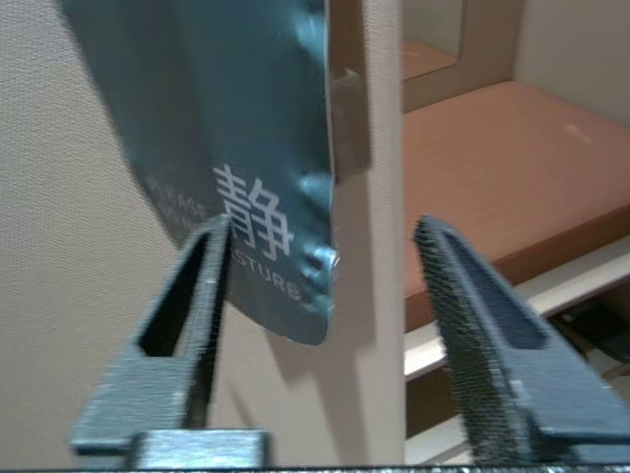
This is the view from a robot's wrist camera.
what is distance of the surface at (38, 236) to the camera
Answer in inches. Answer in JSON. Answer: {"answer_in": 7.2}
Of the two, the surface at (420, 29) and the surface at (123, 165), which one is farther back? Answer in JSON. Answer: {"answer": "surface at (420, 29)"}
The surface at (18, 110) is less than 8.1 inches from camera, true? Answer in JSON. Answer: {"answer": true}
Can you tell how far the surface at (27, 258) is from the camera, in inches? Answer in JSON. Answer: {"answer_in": 7.3}
